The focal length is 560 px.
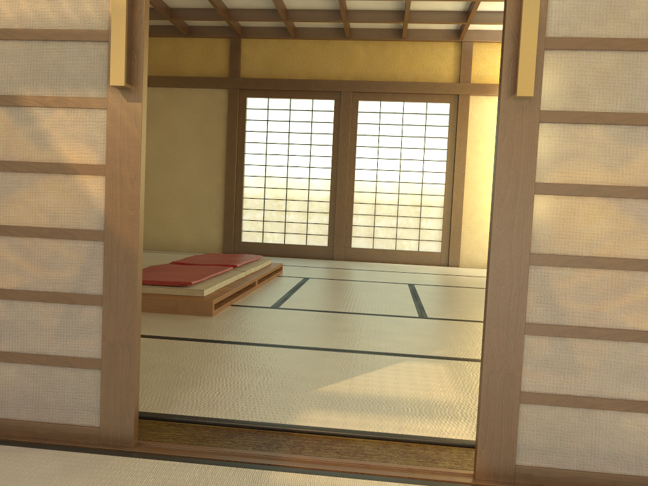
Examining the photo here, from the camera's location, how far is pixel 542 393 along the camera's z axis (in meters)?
1.45

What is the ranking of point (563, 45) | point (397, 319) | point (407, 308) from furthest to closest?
point (407, 308), point (397, 319), point (563, 45)

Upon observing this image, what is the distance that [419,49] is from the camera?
286 inches

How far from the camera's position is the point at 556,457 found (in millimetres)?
1458

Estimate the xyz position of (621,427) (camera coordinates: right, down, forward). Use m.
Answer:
(0.76, 0.47, 1.44)

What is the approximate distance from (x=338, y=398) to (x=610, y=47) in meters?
1.40

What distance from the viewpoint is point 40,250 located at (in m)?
1.57

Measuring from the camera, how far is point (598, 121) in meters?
1.39

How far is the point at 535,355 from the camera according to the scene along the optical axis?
4.75ft

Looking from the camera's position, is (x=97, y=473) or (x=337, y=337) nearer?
(x=97, y=473)

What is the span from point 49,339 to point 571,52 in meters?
1.59

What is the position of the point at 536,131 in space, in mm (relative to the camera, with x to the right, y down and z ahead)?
(533, -278, 1406)

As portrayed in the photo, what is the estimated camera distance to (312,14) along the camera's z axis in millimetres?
6668

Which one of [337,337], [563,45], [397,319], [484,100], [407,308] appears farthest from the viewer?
[484,100]

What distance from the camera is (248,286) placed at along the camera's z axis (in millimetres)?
4493

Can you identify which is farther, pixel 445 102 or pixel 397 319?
pixel 445 102

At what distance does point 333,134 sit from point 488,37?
231cm

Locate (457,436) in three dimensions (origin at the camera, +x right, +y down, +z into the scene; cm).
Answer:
(42, 60, 175)

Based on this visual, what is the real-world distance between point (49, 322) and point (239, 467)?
0.67 meters

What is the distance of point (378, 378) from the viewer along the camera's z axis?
7.61 ft

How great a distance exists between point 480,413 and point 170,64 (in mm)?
7238

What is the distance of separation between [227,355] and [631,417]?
167 centimetres
